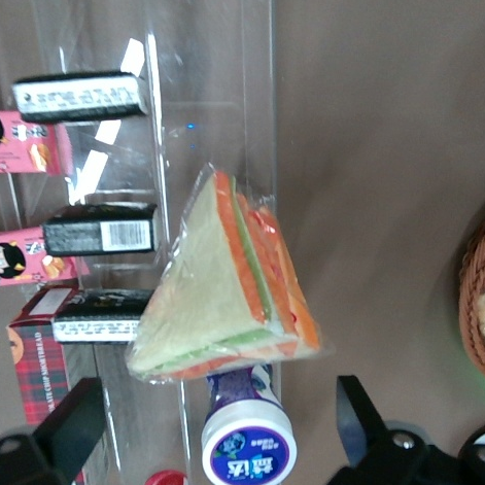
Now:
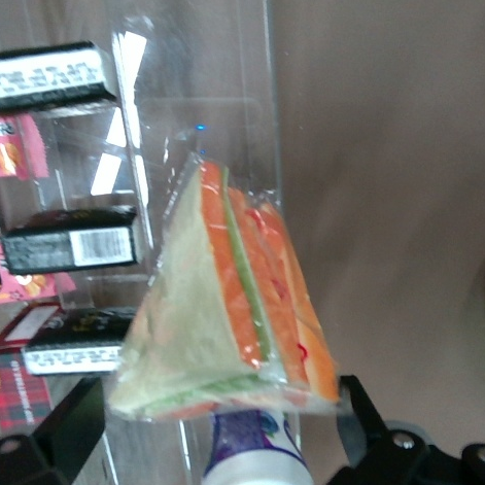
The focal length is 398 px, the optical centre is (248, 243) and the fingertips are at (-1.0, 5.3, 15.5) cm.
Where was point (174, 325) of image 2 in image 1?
[194, 296]
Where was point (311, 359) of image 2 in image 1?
[299, 322]
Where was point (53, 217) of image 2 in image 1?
[84, 209]
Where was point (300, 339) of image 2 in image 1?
[291, 308]
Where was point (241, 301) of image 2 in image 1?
[250, 279]
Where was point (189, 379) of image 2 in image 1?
[207, 336]
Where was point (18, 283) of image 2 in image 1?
[41, 266]
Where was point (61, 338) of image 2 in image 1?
[85, 311]
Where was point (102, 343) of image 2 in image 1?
[119, 317]
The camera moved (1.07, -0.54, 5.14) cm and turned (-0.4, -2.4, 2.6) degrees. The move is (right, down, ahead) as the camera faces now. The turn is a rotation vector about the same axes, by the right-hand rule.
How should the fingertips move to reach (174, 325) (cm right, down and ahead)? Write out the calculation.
Match in image 1: (194, 296)
Lens distortion: small
Without the rotation = (194, 296) rotated by (0.4, 2.4, -2.6) degrees = (213, 295)
Disparity in x = 213 − 174 = 39 px
Pixels from centre = 213 − 248 = -35 px
Depth = (focal length × move right − pixels from centre × move ahead) ÷ disparity = (398 × 1.07 − (-35) × 5.14) ÷ 39 = (425.86 − (-179.9)) ÷ 39 = 605.76 ÷ 39 = 15.5 cm
Right of the camera = (x − centre x) × depth ÷ focal length = (174 − 248) × 15.5 ÷ 398 = -2.9 cm
Down from the camera = (y − centre y) × depth ÷ focal length = (325 − 243) × 15.5 ÷ 398 = 3.2 cm
Offset = (right, down, depth) − fingertips = (-2.9, 3.2, 15.5) − (-1.0, 5.3, 15.5) = (-1.9, -2.1, 0.0) cm
Would the fingertips close on that exact spot? no
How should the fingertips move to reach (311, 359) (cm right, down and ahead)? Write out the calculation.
Match in image 1: (299, 322)
Lens distortion: small
Without the rotation = (299, 322) rotated by (0.4, 2.4, -2.6) degrees = (319, 317)
Disparity in y = 317 − 359 = -42 px
Pixels from centre = 317 − 243 = 74 px
Depth = (focal length × move down − pixels from centre × move ahead) ÷ disparity = (398 × (-0.54) − 74 × 5.14) ÷ (-42) = (-214.92 − 380.36) ÷ (-42) = -595.28 ÷ (-42) = 14.2 cm
Right of the camera = (x − centre x) × depth ÷ focal length = (311 − 248) × 14.2 ÷ 398 = 2.2 cm
Down from the camera = (y − centre y) × depth ÷ focal length = (359 − 243) × 14.2 ÷ 398 = 4.1 cm
Offset = (right, down, depth) − fingertips = (2.2, 4.1, 14.2) − (-1.0, 5.3, 15.5) = (3.2, -1.2, -1.3) cm
Would the fingertips close on that exact spot? maybe
